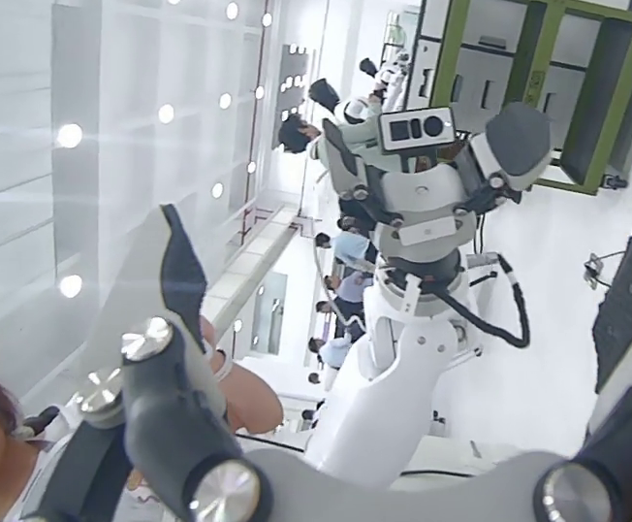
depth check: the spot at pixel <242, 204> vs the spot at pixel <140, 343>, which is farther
spot at pixel <242, 204>
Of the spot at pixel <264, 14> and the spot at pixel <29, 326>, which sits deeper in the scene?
spot at pixel <264, 14>
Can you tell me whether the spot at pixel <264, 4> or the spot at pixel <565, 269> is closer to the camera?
spot at pixel <565, 269>
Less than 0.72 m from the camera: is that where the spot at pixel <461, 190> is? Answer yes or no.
Yes.
